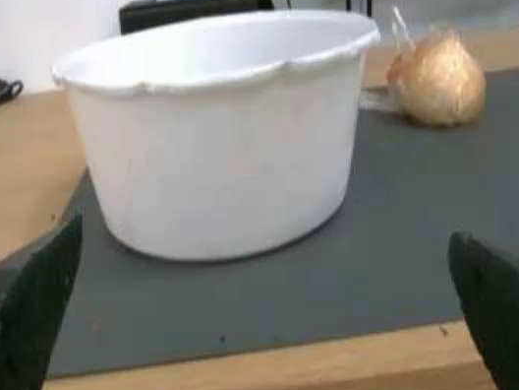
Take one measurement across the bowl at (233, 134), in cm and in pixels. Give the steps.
Actual span ≈ 17.6 cm
Opposite edges: (88, 165), (357, 109)
Span in the image = √((357 - 88)² + (165 - 109)²) = 275 px
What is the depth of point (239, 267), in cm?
29.5
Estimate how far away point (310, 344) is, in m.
0.237
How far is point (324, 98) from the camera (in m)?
0.273
